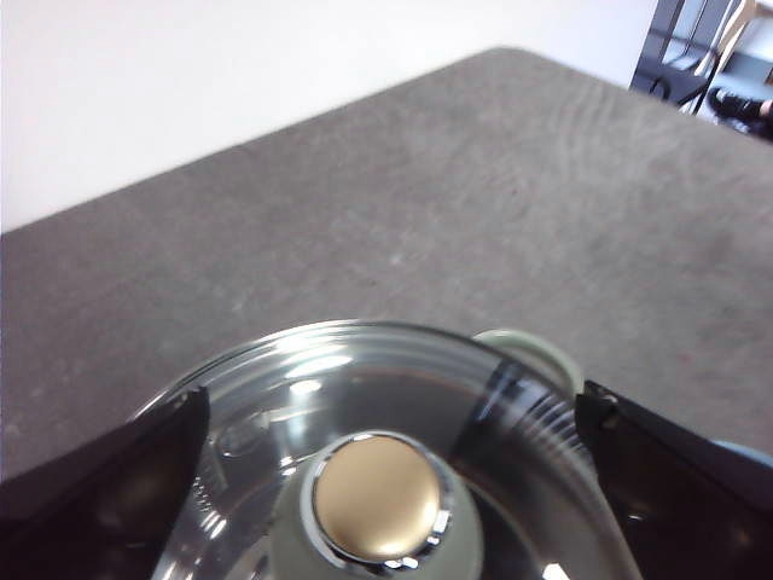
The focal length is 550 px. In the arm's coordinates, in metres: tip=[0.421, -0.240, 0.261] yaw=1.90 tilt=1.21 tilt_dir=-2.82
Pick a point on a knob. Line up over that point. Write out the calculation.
Knob: at (376, 498)
Spot straight below the gripper: (391, 515)
Offset right in the picture ≈ -0.005 m
Offset up in the picture ≈ 0.006 m
Picture right, in the arm's axes = (cos(yaw), sin(yaw)) = (cos(1.90), sin(1.90)) = (-0.323, 0.946)
Picture up, in the arm's axes = (-sin(yaw), cos(yaw)) = (-0.946, -0.323)
Move = offset right × picture right + offset up × picture up = -0.005 × (-0.323, 0.946) + 0.006 × (-0.946, -0.323) = (-0.004, -0.007) m
Target = tip + move = (0.421, -0.240) + (-0.004, -0.007) = (0.417, -0.247) m
Length of the move = √((-0.004)² + (-0.007)²) = 0.008 m
Lined up already (within 0.02 m)? 0.008 < 0.02, so yes
